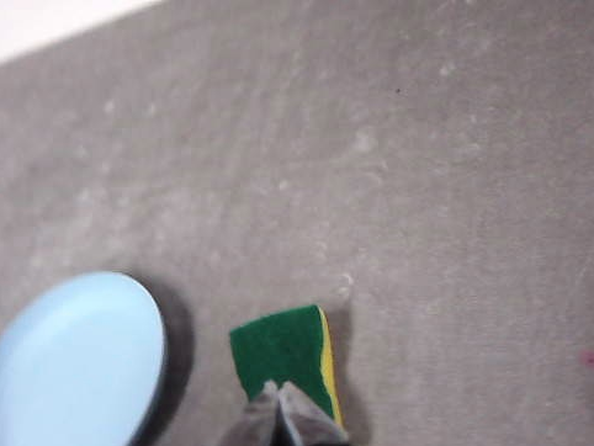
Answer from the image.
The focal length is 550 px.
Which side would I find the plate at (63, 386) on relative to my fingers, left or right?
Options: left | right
left
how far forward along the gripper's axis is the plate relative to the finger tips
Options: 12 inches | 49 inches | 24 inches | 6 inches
12 inches
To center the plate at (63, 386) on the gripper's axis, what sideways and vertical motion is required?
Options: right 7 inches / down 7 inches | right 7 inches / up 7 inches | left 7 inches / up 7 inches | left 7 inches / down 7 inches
left 7 inches / down 7 inches
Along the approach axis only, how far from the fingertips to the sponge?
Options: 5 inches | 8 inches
8 inches
